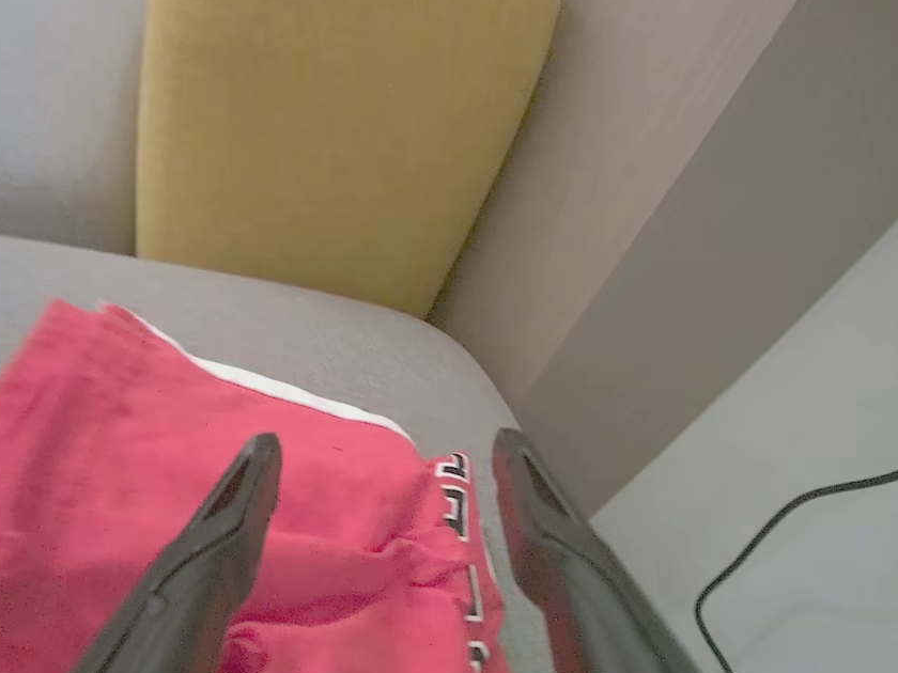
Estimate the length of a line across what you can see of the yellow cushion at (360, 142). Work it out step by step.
Physical size ≈ 31.1 cm
Edge pixels: (138, 136), (508, 147)
Size in pixels = √((508 − 138)² + (147 − 136)²) = 370 px
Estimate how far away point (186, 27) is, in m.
0.353
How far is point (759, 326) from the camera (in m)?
0.482
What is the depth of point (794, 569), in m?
0.486
